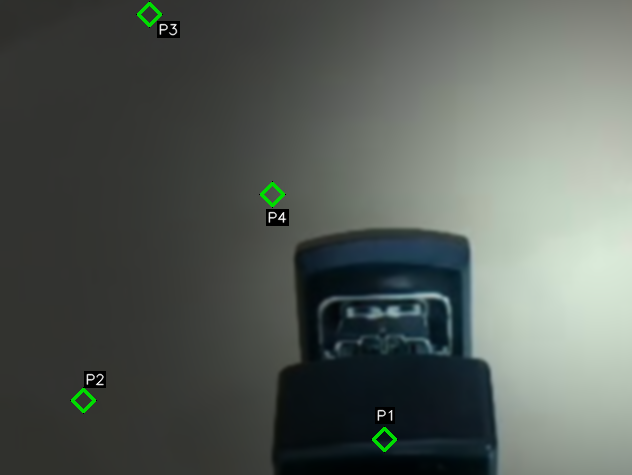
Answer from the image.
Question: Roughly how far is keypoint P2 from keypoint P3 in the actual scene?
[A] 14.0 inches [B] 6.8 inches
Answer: [B] 6.8 inches

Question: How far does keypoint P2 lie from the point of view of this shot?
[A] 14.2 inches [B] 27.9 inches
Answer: [A] 14.2 inches

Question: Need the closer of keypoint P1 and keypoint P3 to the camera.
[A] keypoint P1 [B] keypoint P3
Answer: [A] keypoint P1

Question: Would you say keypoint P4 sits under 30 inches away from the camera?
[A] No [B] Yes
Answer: [B] Yes

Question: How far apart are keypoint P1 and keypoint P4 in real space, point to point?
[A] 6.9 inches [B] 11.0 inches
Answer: [B] 11.0 inches

